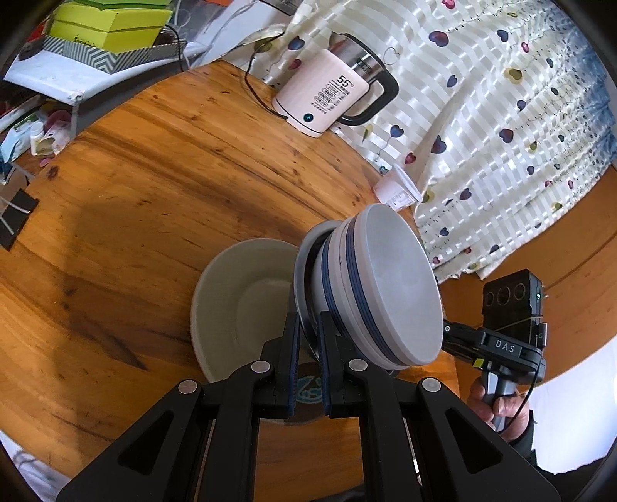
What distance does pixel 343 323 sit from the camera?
0.385 ft

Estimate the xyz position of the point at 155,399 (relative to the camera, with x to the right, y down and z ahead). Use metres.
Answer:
(-0.098, 0.092, 0.110)

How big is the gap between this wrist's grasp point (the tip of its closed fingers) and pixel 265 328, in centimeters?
5.5

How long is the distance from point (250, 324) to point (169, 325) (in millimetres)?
61

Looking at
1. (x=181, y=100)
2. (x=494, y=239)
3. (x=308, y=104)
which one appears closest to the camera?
(x=181, y=100)

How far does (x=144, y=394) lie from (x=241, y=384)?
0.338ft

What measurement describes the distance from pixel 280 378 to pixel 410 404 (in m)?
0.046

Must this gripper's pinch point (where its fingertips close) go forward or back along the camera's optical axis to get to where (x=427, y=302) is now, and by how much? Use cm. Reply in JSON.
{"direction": "forward", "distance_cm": 3.4}

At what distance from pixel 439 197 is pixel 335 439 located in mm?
877

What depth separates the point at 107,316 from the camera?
113 millimetres

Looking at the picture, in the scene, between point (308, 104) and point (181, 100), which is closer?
point (181, 100)

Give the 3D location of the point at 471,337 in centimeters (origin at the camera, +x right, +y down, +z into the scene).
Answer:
(13.9, 6.6, 15.7)

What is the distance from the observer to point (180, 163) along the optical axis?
0.211 m

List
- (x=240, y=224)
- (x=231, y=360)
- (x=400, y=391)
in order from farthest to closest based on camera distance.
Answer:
1. (x=240, y=224)
2. (x=231, y=360)
3. (x=400, y=391)

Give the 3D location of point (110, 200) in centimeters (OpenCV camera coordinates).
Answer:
(-16.5, -4.9, 14.3)

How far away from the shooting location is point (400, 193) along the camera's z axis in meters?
0.515

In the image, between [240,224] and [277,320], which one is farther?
[240,224]

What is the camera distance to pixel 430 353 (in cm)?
12.7

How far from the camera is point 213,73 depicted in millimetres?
357

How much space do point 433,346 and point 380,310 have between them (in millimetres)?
66

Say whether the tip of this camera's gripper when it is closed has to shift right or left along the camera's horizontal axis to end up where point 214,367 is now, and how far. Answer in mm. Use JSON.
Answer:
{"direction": "left", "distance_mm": 54}

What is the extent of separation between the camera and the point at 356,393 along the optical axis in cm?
6.9

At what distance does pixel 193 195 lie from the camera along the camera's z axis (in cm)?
20.6

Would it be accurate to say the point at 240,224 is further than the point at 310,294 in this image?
Yes

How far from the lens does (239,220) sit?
0.234 meters

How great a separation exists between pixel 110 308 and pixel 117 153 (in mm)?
154

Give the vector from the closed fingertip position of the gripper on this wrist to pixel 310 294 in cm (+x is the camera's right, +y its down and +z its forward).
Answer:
(0.2, -1.4, 0.2)
